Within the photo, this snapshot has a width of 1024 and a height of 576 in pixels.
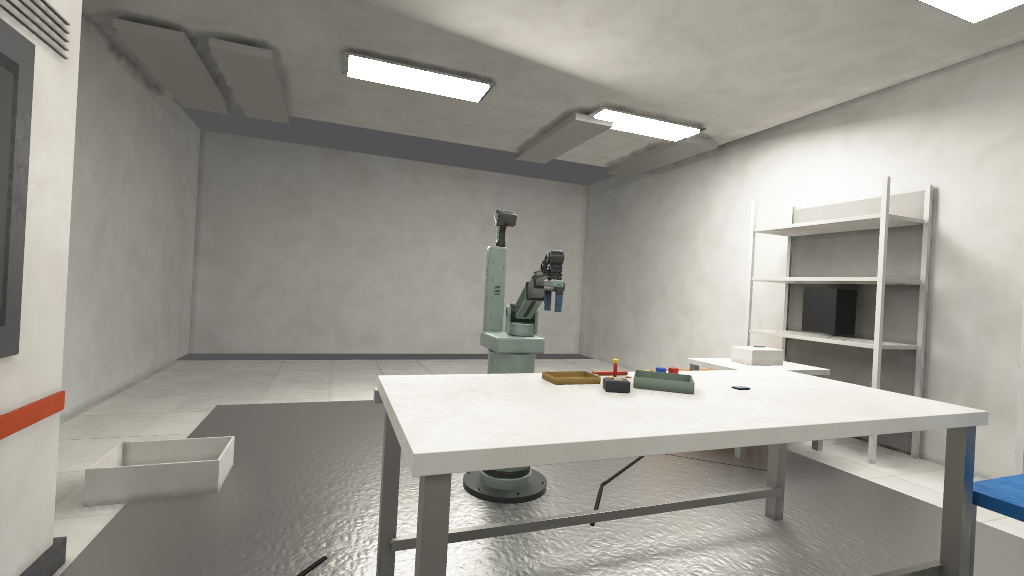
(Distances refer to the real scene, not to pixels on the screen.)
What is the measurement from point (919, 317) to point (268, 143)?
7744mm

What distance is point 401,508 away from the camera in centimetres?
235.5

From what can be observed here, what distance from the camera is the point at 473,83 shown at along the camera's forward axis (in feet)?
13.83

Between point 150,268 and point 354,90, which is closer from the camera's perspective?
point 354,90

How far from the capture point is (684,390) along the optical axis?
175.8cm

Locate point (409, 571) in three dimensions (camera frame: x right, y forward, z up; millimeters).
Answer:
(-400, 1844, -1107)

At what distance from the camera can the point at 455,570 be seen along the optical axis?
73.50 inches

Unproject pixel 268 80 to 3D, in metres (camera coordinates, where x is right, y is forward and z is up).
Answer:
(-2.180, 4.228, 1.857)

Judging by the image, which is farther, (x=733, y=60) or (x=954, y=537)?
(x=733, y=60)

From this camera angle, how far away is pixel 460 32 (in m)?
3.48

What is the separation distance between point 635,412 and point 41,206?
2.06m

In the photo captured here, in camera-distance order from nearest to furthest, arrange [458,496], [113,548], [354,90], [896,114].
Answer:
[113,548] < [458,496] < [896,114] < [354,90]

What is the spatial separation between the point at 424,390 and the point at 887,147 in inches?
174.89

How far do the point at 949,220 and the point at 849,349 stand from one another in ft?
4.09

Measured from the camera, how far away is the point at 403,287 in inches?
297.33

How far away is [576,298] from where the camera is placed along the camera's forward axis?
28.404ft

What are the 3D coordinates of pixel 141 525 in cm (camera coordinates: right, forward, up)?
(-162.5, 207.2, -104.2)

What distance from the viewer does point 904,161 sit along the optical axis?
3.83 m

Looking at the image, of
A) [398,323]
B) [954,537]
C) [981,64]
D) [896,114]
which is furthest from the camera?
[398,323]

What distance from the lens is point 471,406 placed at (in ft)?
4.62

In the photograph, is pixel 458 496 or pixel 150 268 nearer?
pixel 458 496

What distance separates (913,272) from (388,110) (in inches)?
199.03

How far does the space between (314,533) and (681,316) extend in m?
5.18
